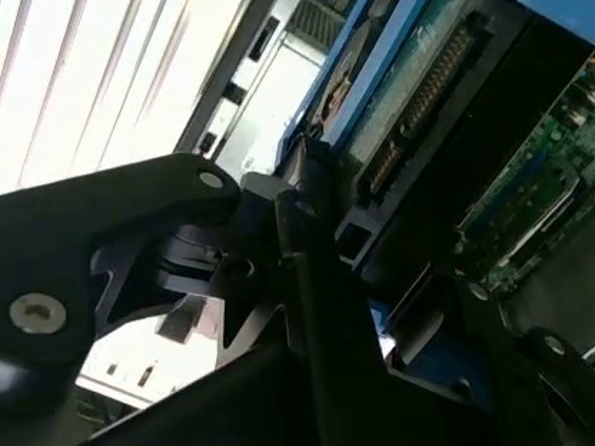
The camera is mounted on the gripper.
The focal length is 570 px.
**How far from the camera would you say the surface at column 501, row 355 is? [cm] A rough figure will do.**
Around 10 centimeters.

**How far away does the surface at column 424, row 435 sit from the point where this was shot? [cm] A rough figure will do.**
Somewhere near 8 centimeters.

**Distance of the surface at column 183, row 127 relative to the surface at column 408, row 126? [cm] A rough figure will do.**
Roughly 24 centimeters.

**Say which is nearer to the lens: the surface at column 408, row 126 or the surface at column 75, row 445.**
The surface at column 75, row 445 is closer to the camera.

